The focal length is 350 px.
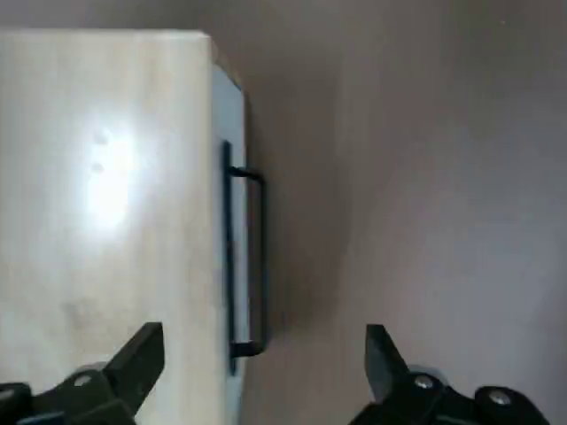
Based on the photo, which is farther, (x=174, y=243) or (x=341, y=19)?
(x=341, y=19)

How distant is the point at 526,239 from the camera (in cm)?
42.6

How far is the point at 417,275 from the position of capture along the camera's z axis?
0.44m

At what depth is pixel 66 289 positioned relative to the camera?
23.8 centimetres

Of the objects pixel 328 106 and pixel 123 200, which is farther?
pixel 328 106

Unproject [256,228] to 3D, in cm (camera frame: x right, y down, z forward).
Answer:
(-3.5, 1.4, 41.7)

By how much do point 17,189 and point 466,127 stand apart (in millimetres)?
437

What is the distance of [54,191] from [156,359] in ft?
0.50

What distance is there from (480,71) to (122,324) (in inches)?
17.44

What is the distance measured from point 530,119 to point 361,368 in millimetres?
375

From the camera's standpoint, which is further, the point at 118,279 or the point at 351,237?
the point at 351,237

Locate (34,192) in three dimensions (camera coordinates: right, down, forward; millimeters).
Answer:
(-163, -16, 223)

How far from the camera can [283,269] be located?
1.450 ft

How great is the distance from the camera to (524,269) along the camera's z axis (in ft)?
1.42

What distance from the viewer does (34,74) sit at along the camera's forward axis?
20.8 cm

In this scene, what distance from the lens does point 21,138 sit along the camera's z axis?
0.21m

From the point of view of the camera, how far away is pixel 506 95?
0.39 m
